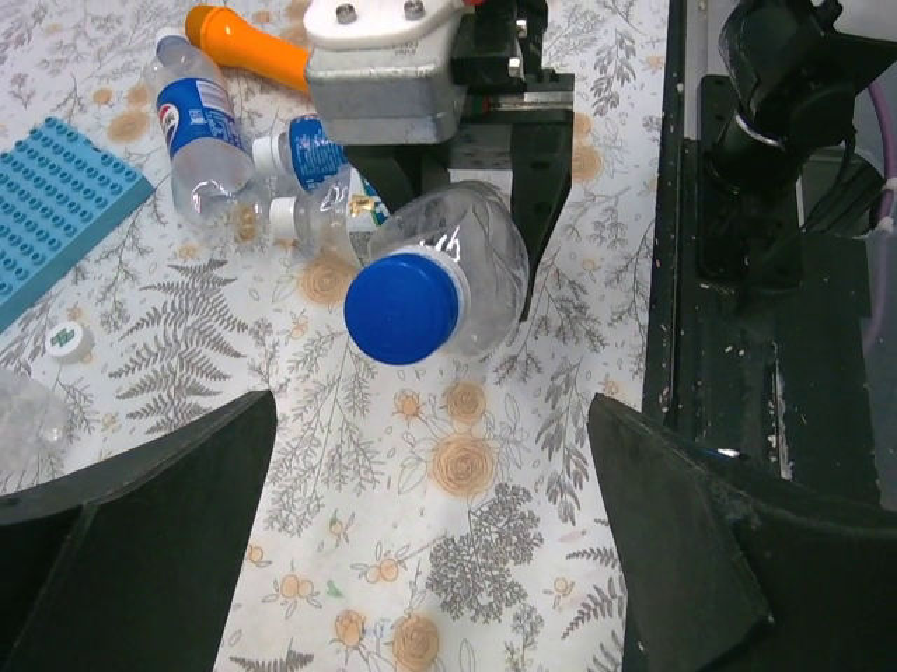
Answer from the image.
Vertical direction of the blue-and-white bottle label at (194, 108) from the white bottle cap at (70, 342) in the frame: up
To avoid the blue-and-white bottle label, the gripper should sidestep right.
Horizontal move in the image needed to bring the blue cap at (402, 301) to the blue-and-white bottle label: left.
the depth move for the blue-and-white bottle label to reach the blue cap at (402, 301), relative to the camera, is closer
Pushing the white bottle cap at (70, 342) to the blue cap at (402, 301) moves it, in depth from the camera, closer
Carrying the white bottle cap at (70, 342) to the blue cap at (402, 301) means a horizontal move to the right in the frame.
